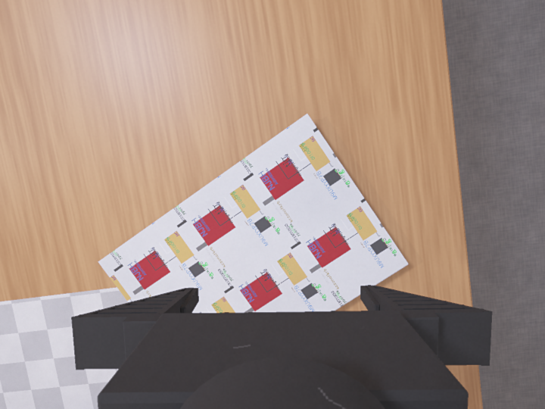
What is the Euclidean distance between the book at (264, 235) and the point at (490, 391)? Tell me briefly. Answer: About 47 in.
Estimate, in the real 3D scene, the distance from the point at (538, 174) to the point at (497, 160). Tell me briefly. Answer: 5 in or so.
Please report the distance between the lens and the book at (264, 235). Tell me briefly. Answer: Looks like 12 in.
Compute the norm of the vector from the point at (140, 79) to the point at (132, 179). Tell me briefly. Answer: About 4 in.
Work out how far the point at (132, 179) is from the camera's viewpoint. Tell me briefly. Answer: Roughly 12 in.
